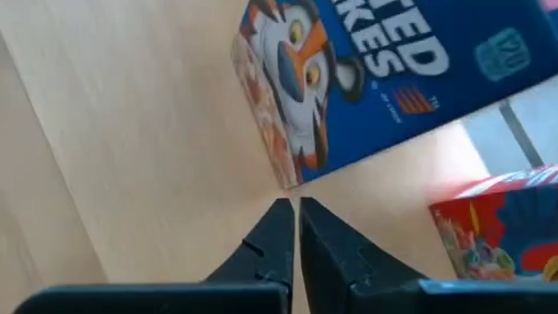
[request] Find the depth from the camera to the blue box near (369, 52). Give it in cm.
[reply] That's 7.4 centimetres.
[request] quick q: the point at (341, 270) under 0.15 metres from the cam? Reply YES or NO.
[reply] YES.
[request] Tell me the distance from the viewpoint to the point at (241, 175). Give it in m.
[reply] Somewhere near 0.161 metres.
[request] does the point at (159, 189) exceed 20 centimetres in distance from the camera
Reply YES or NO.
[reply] NO.
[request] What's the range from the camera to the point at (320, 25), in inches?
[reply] Maybe 3.4 inches.
